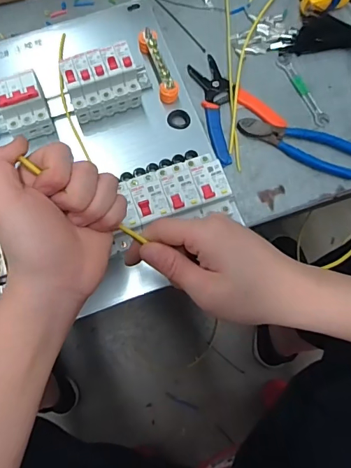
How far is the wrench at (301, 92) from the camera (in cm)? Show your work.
Edges: (279, 54), (325, 125)
Real span across the line of sight ≈ 11.7 cm
Span in pixels = √((325 - 279)² + (125 - 54)²) = 85 px
Focal length ≈ 410 px
Distance from the camera = focal length × real span / span in pixels = 410 × 11.7 / 85 = 56.4 cm
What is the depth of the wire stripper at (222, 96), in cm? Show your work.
Edges: (187, 66), (285, 126)
Real span across the line of sight ≈ 15.6 cm
Span in pixels = √((285 - 187)² + (126 - 66)²) = 115 px
Distance from the camera = focal length × real span / span in pixels = 410 × 15.6 / 115 = 55.6 cm
